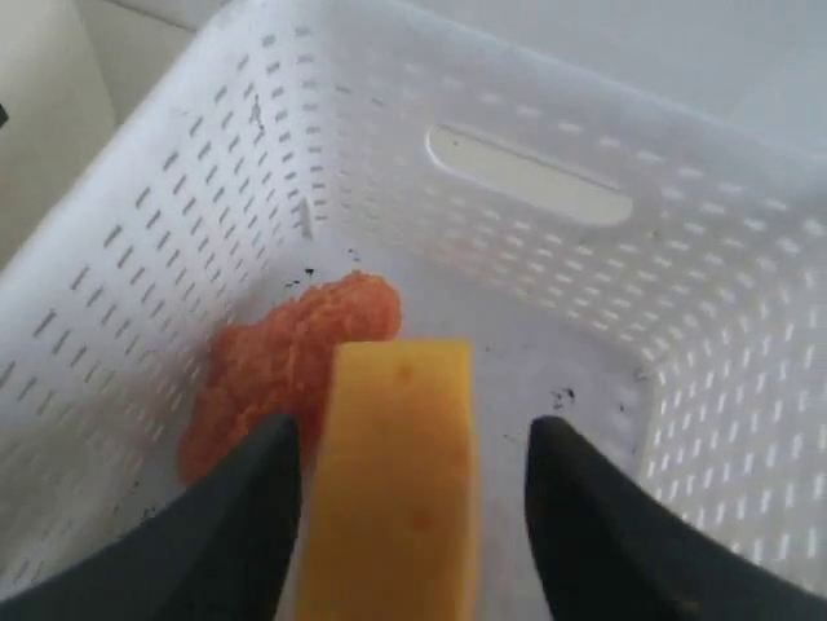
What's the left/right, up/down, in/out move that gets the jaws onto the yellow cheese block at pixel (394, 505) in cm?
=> Move 0.5 centimeters to the left, 0.3 centimeters down and 0.8 centimeters back.
